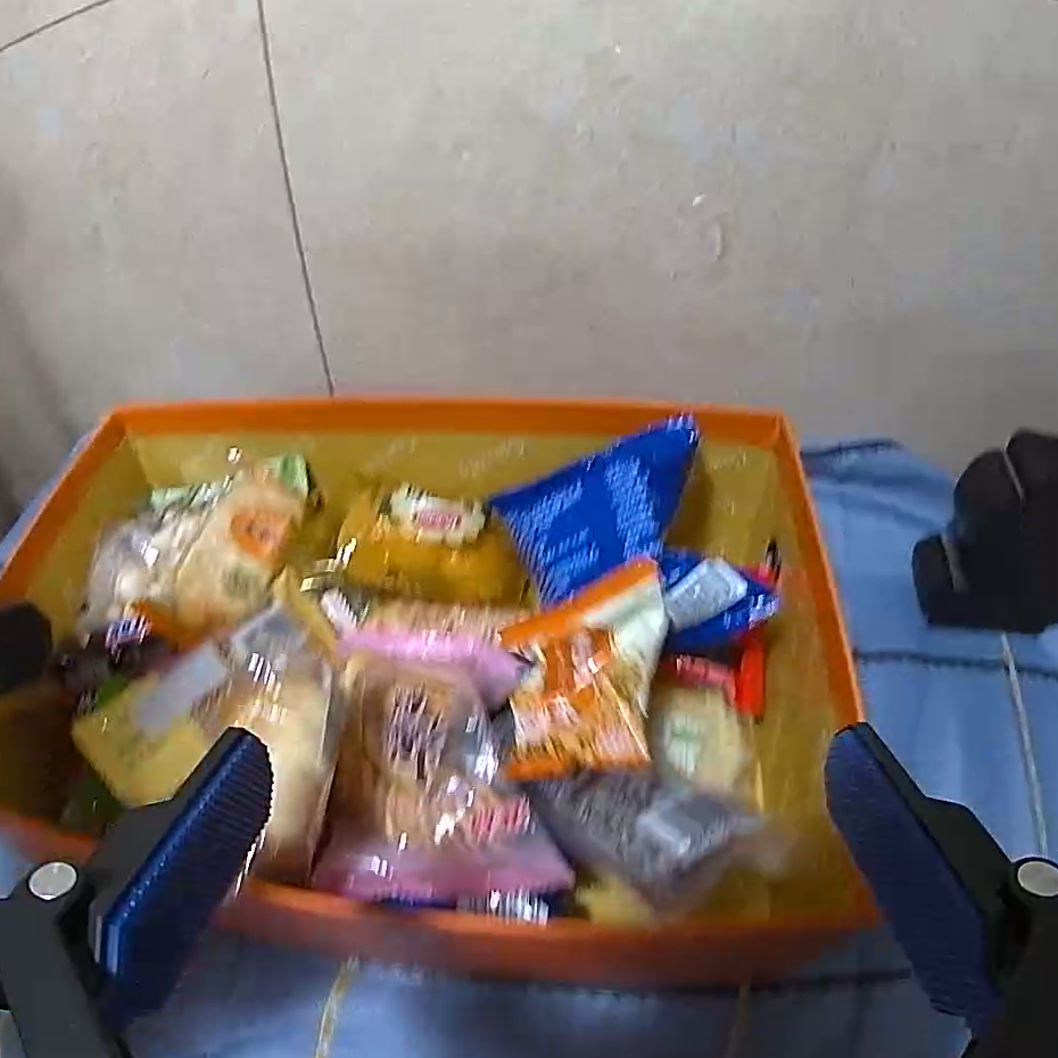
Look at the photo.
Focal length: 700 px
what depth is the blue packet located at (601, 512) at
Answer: 262mm
